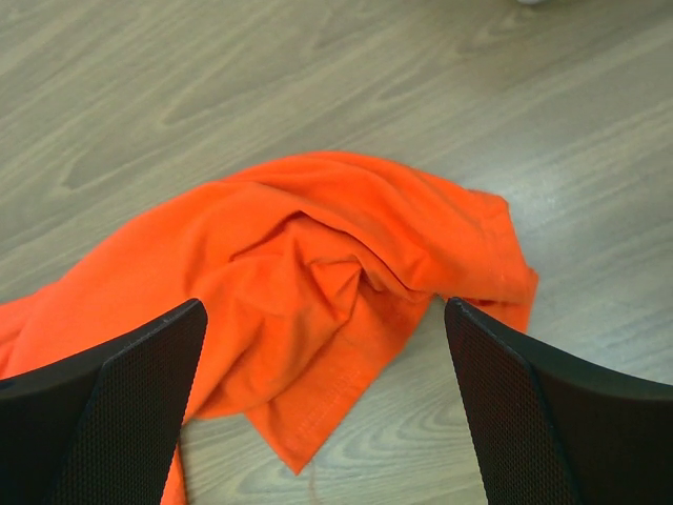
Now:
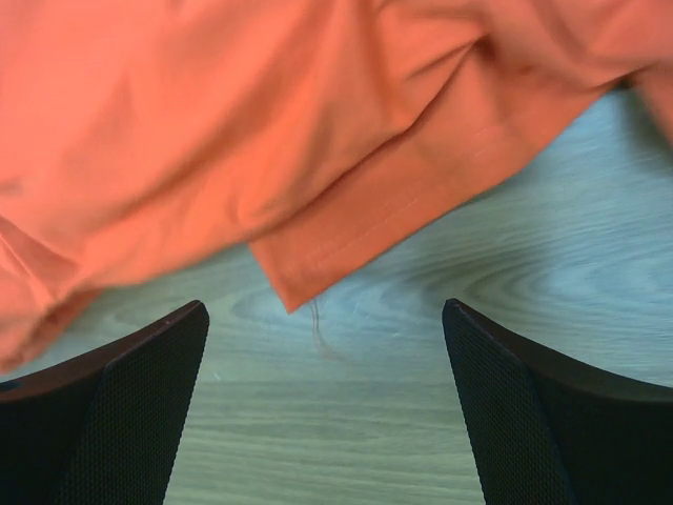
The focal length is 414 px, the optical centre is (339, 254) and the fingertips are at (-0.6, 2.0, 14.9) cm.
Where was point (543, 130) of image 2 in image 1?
[406, 327]
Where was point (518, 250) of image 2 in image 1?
[421, 398]
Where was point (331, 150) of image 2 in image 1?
[308, 340]
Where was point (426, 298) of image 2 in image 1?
[373, 444]
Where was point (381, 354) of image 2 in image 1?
[352, 495]
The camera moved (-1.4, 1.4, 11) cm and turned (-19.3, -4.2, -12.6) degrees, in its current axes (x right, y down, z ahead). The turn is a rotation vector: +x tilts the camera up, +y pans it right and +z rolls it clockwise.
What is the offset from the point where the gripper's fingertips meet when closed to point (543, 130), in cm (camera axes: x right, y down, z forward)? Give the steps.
Same point in image 1: (406, 327)
Lens distortion: small
Corrected for the turn = (406, 327) rotated by (19.3, 4.2, 12.6) degrees = (435, 204)
Parallax in x = 435 - 543 = -108 px
Pixels from centre = 435 - 339 = 96 px
Depth = (focal length * move right - pixels from centre * move ahead) / parallax = (414 * (-1.4) - 96 * 11) / (-108) = (-579.6 - 1056) / (-108) = -1635.6 / (-108) = 15.1 cm
Right of the camera = (x - centre x) * depth / focal length = (543 - 339) * 15.1 / 414 = 7.4 cm
Down from the camera = (y - centre y) * depth / focal length = (130 - 254) * 15.1 / 414 = -4.5 cm
Offset = (right, down, depth) - fingertips = (7.4, -4.5, 15.1) - (-0.6, 2.0, 14.9) = (8.0, -6.5, 0.2) cm
Between the fingers? no
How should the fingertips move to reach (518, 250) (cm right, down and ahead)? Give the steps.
Same point in image 1: (421, 398)
Lens distortion: small
Corrected for the turn = (421, 398) rotated by (19.3, 4.2, 12.6) degrees = (430, 272)
Parallax in x = 430 - 518 = -88 px
Pixels from centre = 430 - 339 = 91 px
Depth = (focal length * move right - pixels from centre * move ahead) / parallax = (414 * (-1.4) - 91 * 11) / (-88) = (-579.6 - 1001) / (-88) = -1580.6 / (-88) = 18.0 cm
Right of the camera = (x - centre x) * depth / focal length = (518 - 339) * 18.0 / 414 = 7.8 cm
Down from the camera = (y - centre y) * depth / focal length = (250 - 254) * 18.0 / 414 = -0.2 cm
Offset = (right, down, depth) - fingertips = (7.8, -0.2, 18.0) - (-0.6, 2.0, 14.9) = (8.4, -2.2, 3.1) cm
Between the fingers? no
